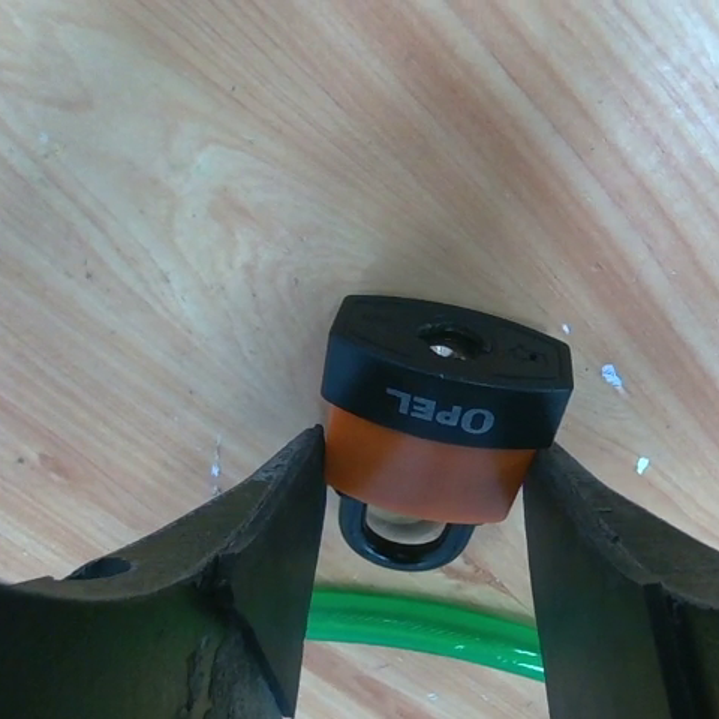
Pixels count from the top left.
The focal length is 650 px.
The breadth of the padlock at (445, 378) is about 1.6 in.
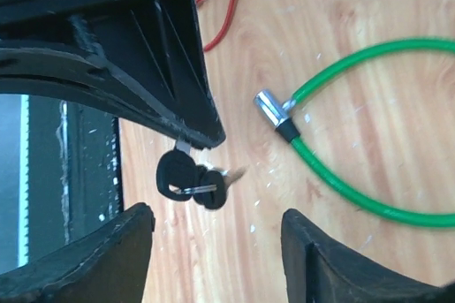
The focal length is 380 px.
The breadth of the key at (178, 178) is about 0.8 in.
